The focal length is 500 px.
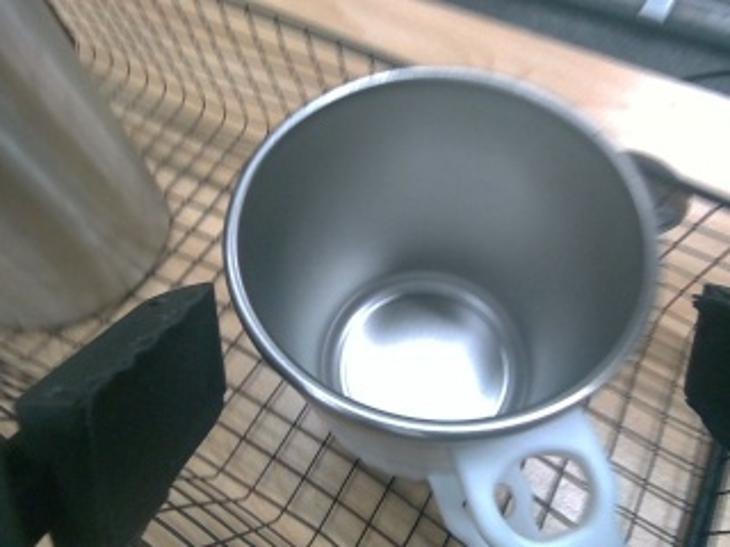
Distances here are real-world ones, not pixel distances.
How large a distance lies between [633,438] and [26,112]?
21.9 centimetres

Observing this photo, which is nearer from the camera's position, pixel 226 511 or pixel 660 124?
pixel 226 511

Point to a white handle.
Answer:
(521, 488)

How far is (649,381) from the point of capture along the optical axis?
17.8 cm

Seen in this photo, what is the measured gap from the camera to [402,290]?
15.1 centimetres

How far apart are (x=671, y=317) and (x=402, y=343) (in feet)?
0.400

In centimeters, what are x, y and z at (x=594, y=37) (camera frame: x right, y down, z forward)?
(59.3, -61.1, 122.7)

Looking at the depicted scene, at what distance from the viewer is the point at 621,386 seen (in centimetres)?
17.8

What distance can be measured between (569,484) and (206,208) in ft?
0.615

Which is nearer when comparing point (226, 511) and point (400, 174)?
point (400, 174)

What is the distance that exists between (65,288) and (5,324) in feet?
0.143

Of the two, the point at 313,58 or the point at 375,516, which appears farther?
the point at 313,58

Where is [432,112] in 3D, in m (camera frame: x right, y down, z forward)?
(0.015, -0.036, 0.111)

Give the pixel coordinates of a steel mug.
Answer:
(439, 263)

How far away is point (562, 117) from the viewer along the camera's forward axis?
100 mm

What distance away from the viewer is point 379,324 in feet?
0.482

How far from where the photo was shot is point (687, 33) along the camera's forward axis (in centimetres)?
120.3

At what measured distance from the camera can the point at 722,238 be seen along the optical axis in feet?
0.670

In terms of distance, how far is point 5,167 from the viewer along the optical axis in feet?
0.493
